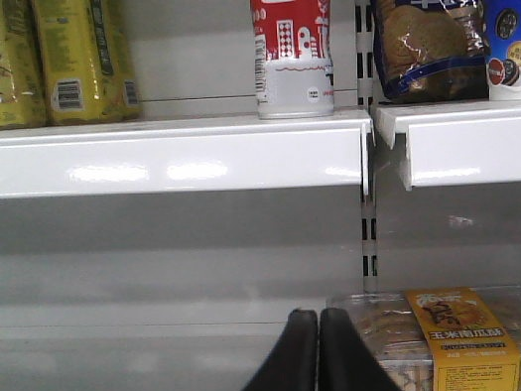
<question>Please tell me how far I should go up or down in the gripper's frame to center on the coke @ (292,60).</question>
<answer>2.2 inches up</answer>
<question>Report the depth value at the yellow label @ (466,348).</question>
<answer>about 16.9 inches</answer>
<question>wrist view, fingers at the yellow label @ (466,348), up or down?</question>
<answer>down</answer>
